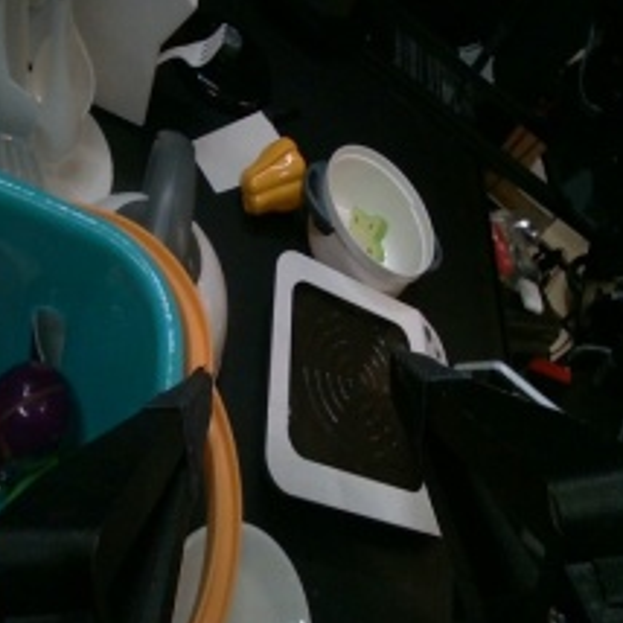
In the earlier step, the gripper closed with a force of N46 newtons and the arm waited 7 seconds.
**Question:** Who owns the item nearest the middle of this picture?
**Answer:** The photo can't tell me that.

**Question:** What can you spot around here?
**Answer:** A yellow toy pepper, a white pot, a toy stovetop, a teal tub and white utensils.

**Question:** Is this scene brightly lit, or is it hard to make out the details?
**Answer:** It's rather dim and a little soft, with dark areas where details are hard to see.

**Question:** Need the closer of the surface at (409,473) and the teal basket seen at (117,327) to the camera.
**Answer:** the teal basket seen at (117,327)

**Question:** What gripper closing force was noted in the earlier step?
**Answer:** N46 newtons

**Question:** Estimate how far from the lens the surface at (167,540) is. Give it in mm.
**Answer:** 110 millimetres

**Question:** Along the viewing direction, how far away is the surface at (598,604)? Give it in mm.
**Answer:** 70 millimetres

